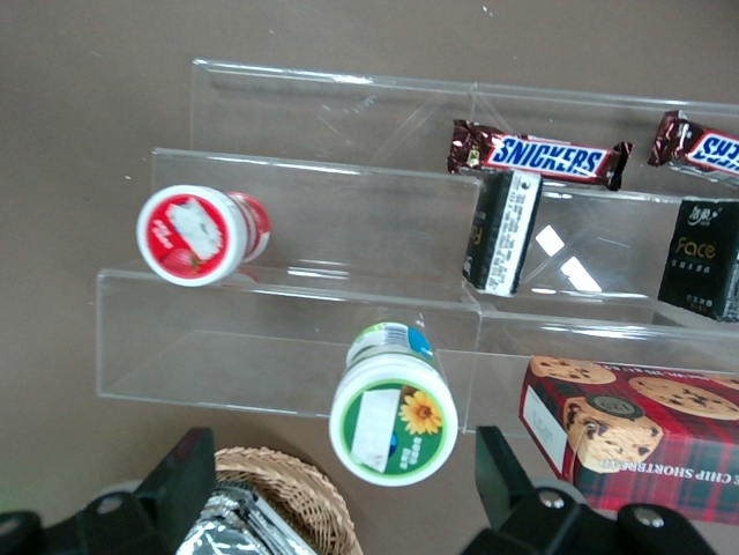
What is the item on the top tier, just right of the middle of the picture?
a Snickers bar

depth of the green gum at pixel (393,414)
No need to be exact. Use a full sentence.
Measured from the camera, the green gum at pixel (393,414) is 7 inches away.

Need depth of the point at pixel (199,235) from the camera. No need to be exact. Use a full sentence.
From where the picture was taken, the point at pixel (199,235) is about 9 inches away.

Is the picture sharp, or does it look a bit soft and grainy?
It looks a little soft and grainy, though the larger lettering is still readable.

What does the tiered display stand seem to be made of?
clear plastic or acrylic

The point at pixel (199,235) to the green gum at pixel (393,414), how far? No need to be exact. Use a full sentence.
Measured in 3D, the distance from the point at pixel (199,235) to the green gum at pixel (393,414) is 6 inches.

Range to point (51,264)? No need to be exact. Tell me briefly.
The depth of point (51,264) is 16 inches.

